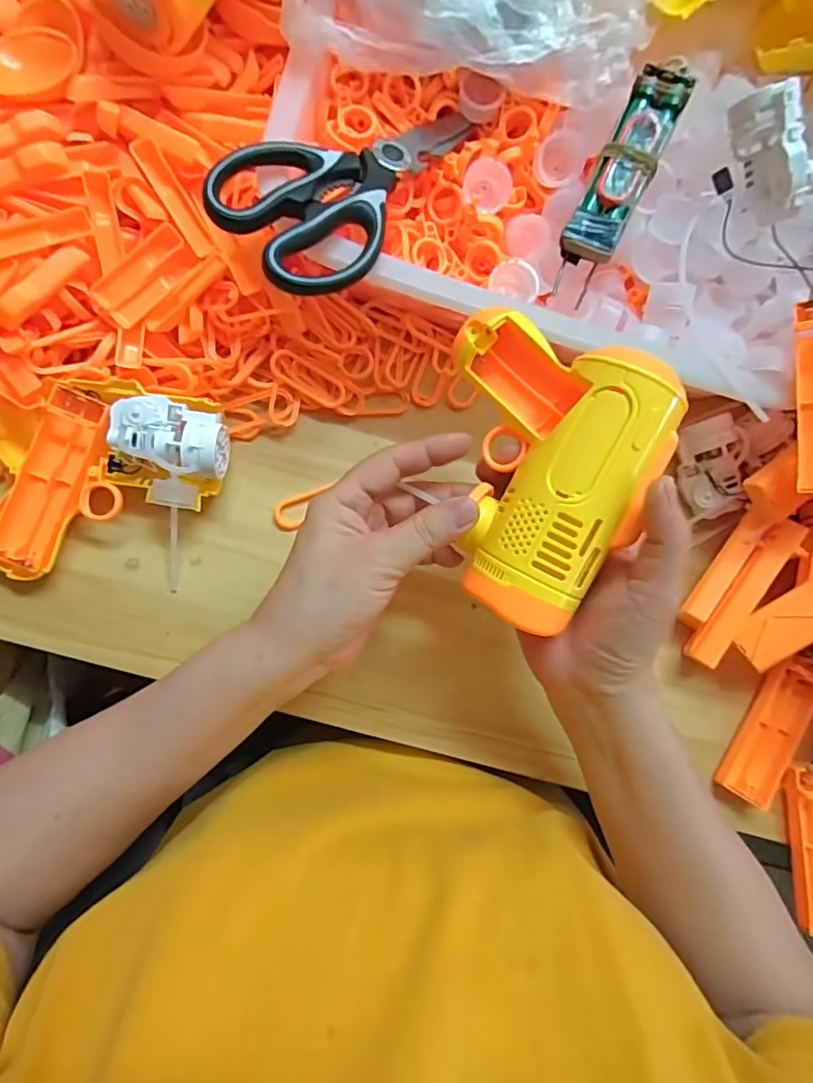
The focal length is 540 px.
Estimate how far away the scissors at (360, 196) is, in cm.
30.6
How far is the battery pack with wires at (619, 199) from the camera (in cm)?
32.2
